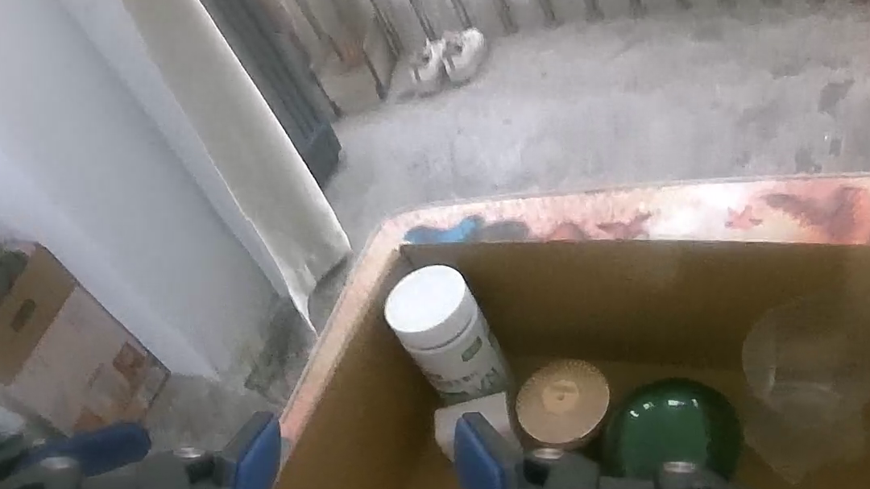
(1) Do you know how wide the white pill bottle is?
Solution: Maybe 4.9cm.
(2) Which is more close to camera, the white pill bottle or the cardboard box located at (66, 361)?
Solution: The white pill bottle, it seems.
(3) What's the length of the vector from the cardboard box located at (66, 361) to the white pill bottle located at (433, 313)?
Solution: That's roughly 117.3cm.
(4) Tell me the actual length of the white pill bottle.
Solution: That's around 9.2cm.
